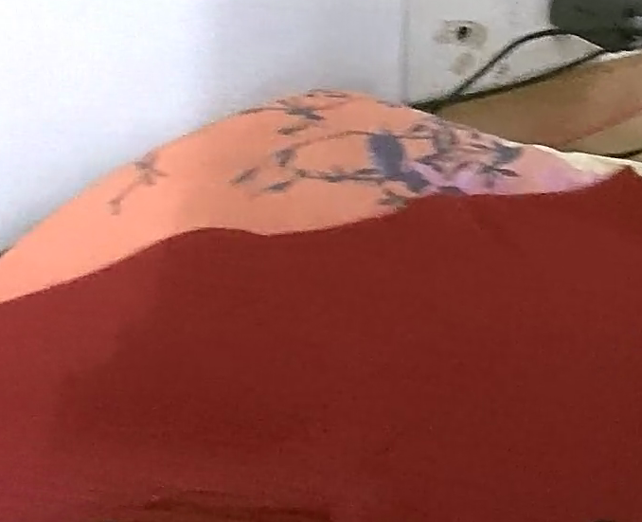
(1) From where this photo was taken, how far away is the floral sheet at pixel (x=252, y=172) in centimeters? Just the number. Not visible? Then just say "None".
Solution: 35.1
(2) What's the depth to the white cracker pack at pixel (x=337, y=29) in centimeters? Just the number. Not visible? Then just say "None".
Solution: None
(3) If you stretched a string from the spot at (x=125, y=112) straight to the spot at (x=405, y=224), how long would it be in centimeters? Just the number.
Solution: 15.4
